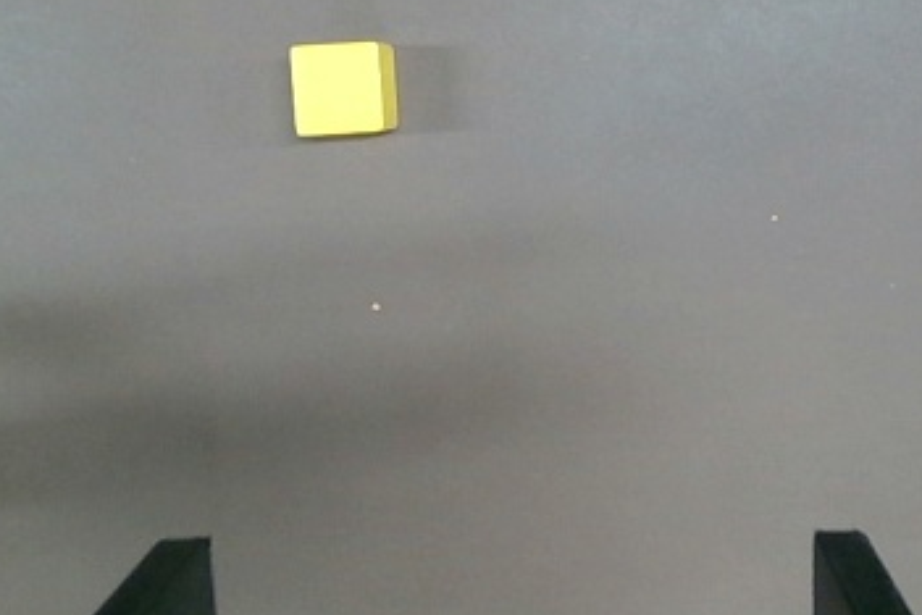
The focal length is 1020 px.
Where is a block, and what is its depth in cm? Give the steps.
Position in the image: (340, 88)
Opposite edges: (293, 92), (397, 86)
Size in pixels = sqrt((397 - 293)^2 + (92 - 86)^2) = 104 px
Physical size ≈ 5.7 cm
Distance from the camera = focal length * physical size / size in pixels = 1020 * 5.7 / 104 = 55.9 cm
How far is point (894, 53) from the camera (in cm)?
60.0
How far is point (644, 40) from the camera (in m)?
0.602
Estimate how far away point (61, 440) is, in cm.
63.0
